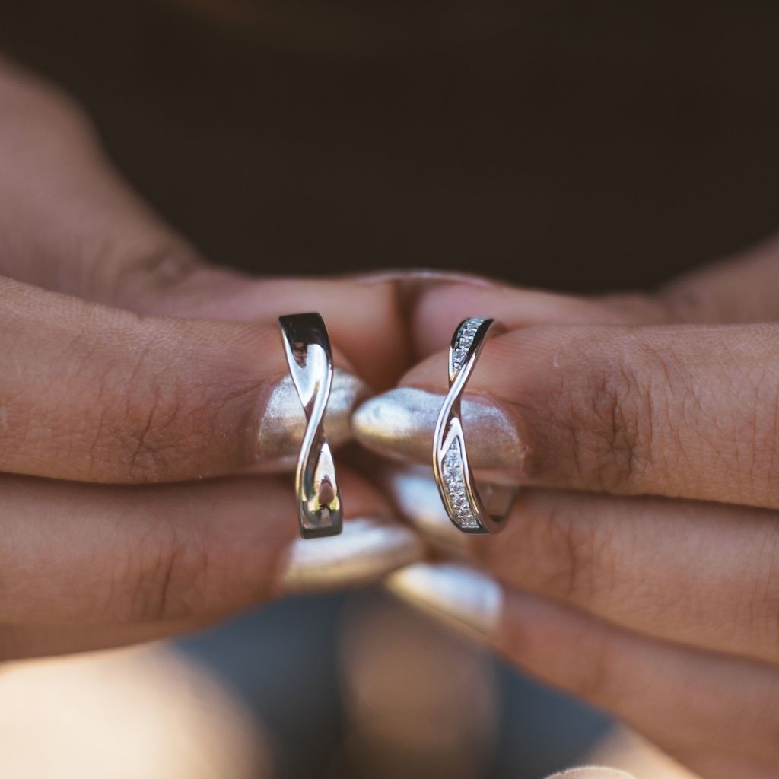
Looking at this photo, what's the depth of the spot at (775, 353)? Measure in meters.
=> 0.131 meters from the camera.
Looking at this photo, what's the depth of the silver ring at (315, 439)? Measure in meters.
=> 0.125 meters from the camera.
Looking at this photo, what's the depth of the spot at (258, 356)? Measure in meters.
=> 0.133 meters from the camera.
Looking at this photo, what's the depth of the spot at (34, 530)? Measure in meters.
=> 0.137 meters from the camera.
Looking at this photo, what's the depth of the spot at (116, 283)? Measure in meters.
=> 0.155 meters from the camera.
